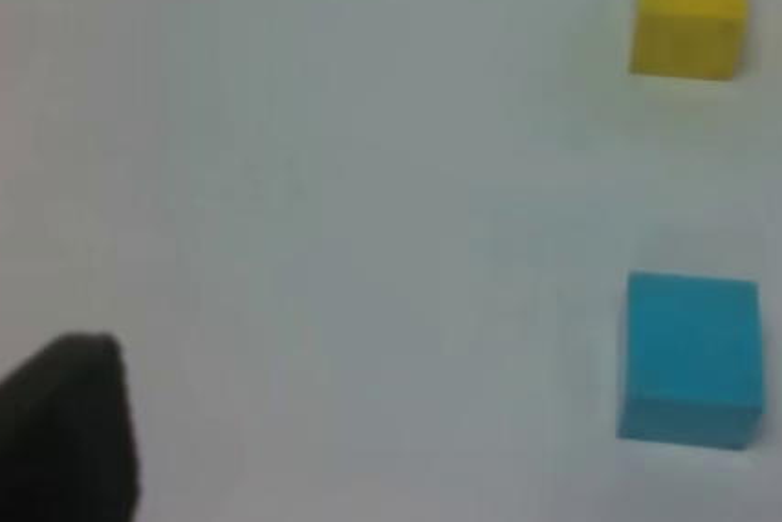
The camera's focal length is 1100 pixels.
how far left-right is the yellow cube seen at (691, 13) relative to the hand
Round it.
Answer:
Right by 8 centimeters
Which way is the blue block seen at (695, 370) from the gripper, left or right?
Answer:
Right
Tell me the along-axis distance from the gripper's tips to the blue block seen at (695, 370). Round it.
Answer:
17 centimeters
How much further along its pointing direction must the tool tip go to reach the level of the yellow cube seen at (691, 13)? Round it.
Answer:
29 centimeters
